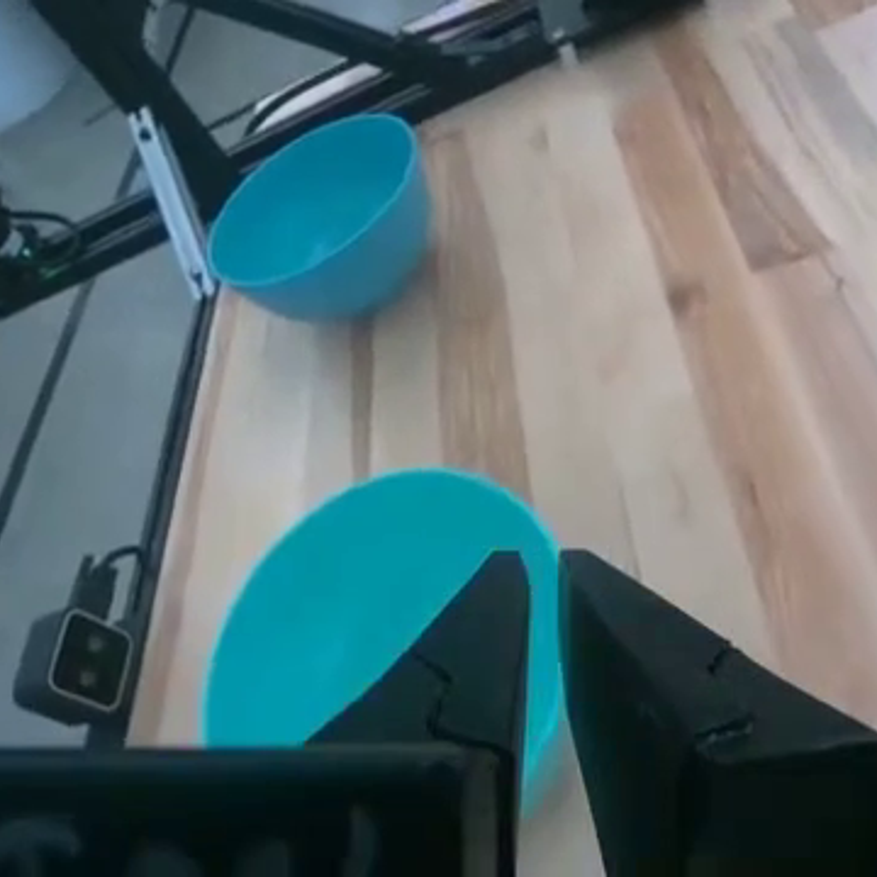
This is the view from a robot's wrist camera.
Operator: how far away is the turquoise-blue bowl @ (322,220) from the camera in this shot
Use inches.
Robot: 21.5 inches.
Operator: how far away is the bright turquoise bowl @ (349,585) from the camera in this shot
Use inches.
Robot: 13.4 inches.
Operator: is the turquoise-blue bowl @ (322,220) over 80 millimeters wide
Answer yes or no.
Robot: Yes.
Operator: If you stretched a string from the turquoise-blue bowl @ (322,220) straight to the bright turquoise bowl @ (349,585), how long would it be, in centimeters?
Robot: 30.1 centimeters.
